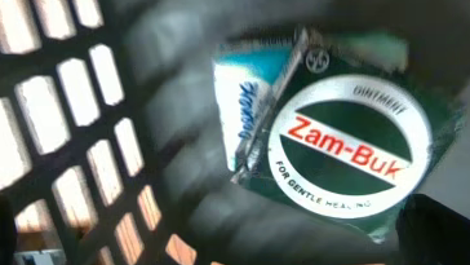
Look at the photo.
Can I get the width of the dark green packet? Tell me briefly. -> About 2.4 in, judging by the image.
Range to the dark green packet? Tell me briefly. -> Somewhere near 5.8 in.
